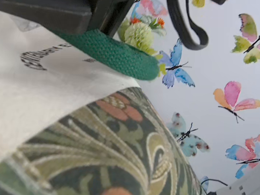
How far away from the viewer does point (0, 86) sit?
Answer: Roughly 7.2 centimetres
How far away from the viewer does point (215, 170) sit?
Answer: Roughly 82.9 centimetres
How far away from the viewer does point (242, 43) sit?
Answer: Roughly 69.5 centimetres
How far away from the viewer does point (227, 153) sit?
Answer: Roughly 80.1 centimetres
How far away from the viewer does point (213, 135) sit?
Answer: Roughly 79.5 centimetres
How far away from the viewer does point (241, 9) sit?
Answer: Roughly 67.1 centimetres
